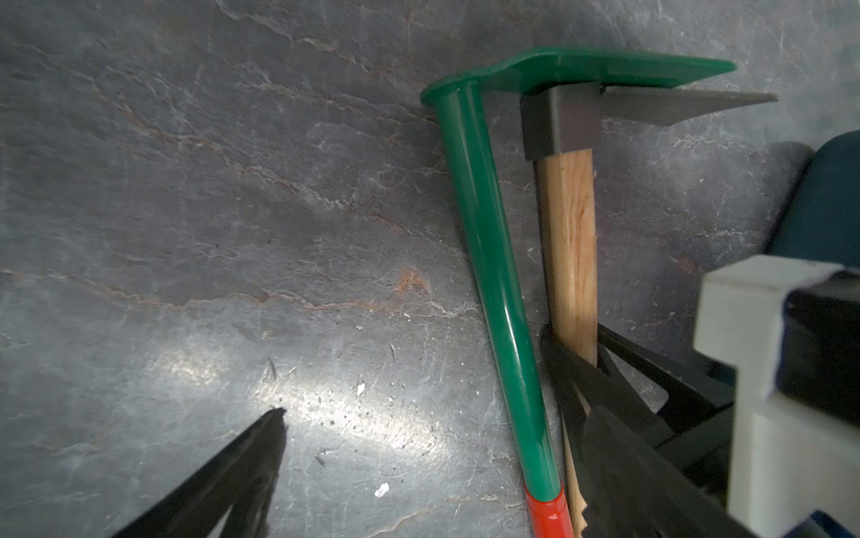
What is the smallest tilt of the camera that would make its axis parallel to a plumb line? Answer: 23°
